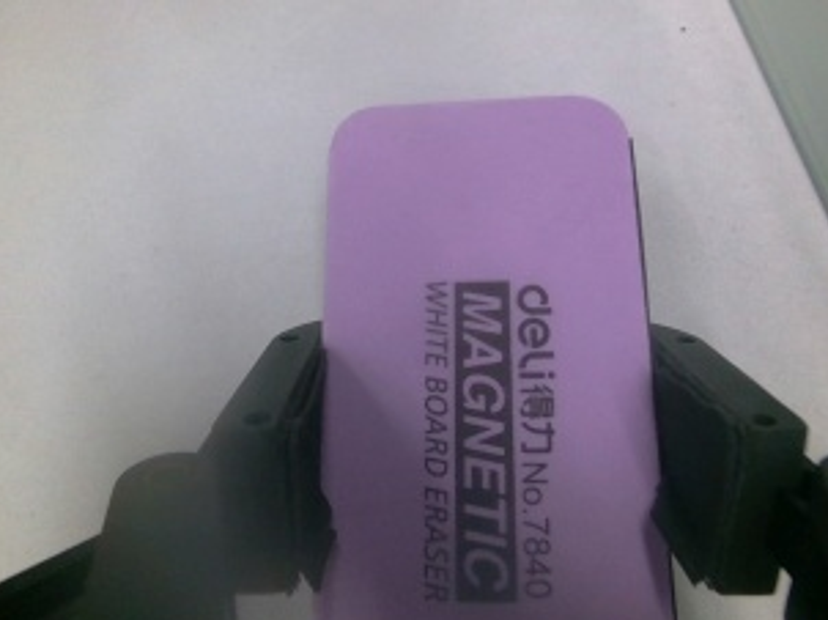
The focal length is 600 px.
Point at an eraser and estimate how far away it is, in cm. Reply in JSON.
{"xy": [483, 275], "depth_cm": 8.0}
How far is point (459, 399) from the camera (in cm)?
7.7
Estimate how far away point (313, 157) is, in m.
0.132
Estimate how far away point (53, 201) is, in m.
0.135
